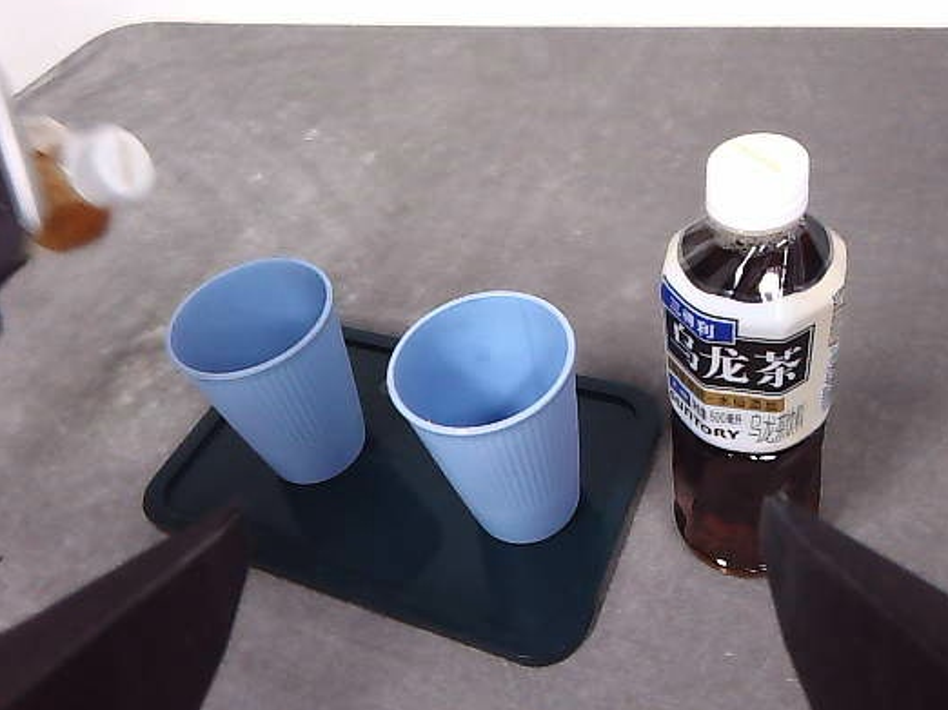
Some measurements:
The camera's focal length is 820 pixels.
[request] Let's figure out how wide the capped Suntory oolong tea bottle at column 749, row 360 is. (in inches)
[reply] My estimate is 2.3 inches.
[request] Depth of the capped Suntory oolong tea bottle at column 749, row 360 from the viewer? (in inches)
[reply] 10.7 inches.
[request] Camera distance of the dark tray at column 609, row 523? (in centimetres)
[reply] Its depth is about 40.1 centimetres.
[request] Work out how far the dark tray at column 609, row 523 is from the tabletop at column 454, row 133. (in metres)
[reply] They're about 0.391 metres apart.
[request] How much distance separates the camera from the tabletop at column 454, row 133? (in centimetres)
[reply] Roughly 67.9 centimetres from the viewpoint.
